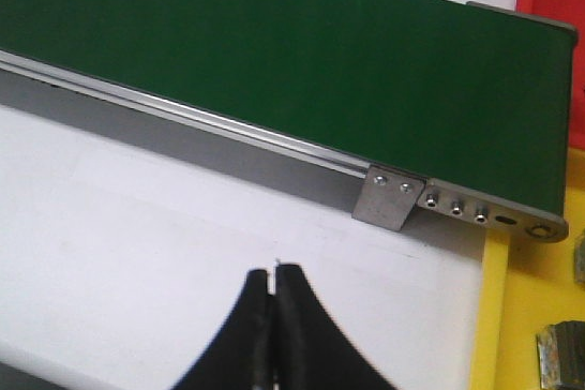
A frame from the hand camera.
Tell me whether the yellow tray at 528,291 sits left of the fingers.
No
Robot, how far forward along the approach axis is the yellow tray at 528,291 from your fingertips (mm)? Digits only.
195
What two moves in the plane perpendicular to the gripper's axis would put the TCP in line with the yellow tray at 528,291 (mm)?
right: 162, down: 126
